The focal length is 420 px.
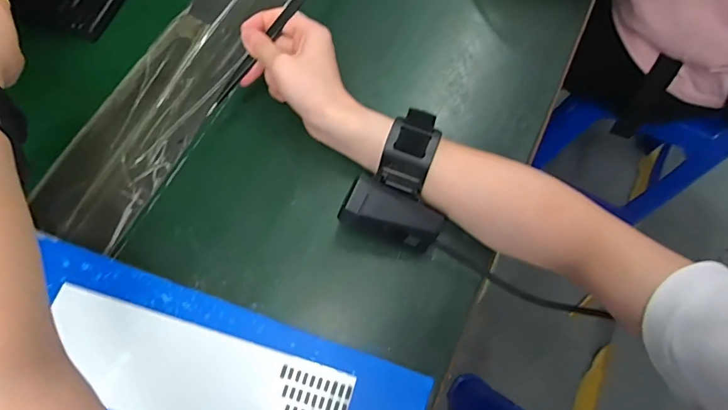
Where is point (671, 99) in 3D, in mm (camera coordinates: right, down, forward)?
(455, -156, 626)

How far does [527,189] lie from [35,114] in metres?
0.439

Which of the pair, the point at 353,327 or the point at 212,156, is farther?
the point at 212,156

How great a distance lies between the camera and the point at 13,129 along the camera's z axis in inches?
9.84

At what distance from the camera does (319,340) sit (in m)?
0.300

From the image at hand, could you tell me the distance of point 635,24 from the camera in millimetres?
562

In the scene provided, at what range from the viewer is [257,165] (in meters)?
0.343

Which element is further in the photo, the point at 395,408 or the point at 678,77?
the point at 678,77

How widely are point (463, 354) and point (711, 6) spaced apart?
812 millimetres

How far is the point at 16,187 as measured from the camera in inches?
8.88

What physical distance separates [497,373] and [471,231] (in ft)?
2.691

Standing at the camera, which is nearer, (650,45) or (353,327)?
(353,327)

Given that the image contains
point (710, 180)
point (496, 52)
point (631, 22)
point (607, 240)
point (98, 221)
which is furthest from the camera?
point (710, 180)

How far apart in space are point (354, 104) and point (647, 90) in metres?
0.545

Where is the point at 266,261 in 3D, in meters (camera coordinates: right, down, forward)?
(-0.074, 0.043, 0.323)

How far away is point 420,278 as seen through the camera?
31.9 cm

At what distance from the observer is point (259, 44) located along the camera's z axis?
0.313m

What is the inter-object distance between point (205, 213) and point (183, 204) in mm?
19

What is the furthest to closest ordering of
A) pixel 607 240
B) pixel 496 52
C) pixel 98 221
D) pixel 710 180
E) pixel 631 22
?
pixel 710 180, pixel 631 22, pixel 496 52, pixel 98 221, pixel 607 240

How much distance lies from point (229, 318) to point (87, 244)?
0.120 m

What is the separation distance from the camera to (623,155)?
4.047 ft

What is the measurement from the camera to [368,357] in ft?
0.974

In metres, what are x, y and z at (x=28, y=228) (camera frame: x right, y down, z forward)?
(-0.173, 0.012, 0.218)
